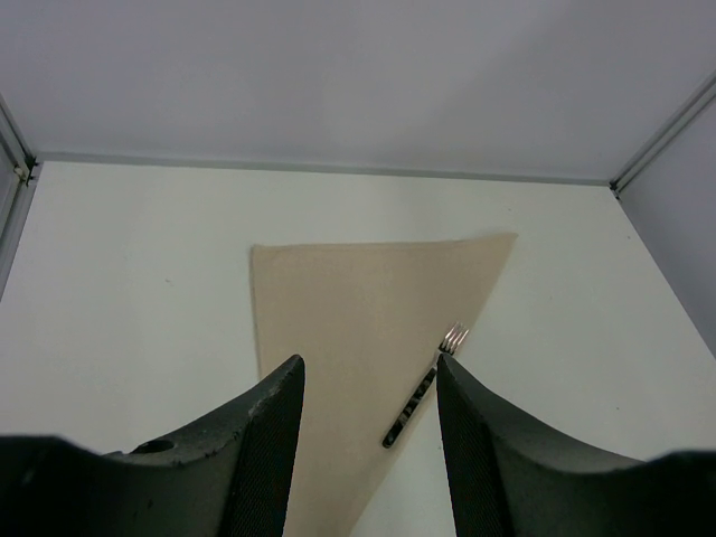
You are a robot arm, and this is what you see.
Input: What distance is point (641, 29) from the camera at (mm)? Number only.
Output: 622
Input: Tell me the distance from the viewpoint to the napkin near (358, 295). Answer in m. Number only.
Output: 0.64
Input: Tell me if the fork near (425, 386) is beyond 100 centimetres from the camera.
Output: No
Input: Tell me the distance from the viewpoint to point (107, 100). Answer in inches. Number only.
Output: 24
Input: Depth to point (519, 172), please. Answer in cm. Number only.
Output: 85
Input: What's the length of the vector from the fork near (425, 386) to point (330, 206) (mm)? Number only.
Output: 315
